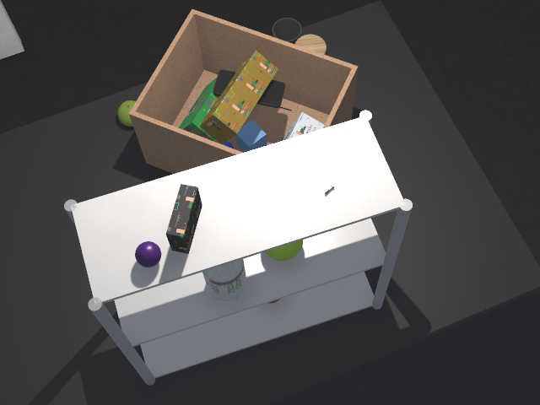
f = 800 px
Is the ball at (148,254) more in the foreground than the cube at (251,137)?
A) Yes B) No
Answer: A)
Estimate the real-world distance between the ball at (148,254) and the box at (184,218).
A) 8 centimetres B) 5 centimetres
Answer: A)
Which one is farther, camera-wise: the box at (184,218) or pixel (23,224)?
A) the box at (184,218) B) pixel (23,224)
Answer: B)
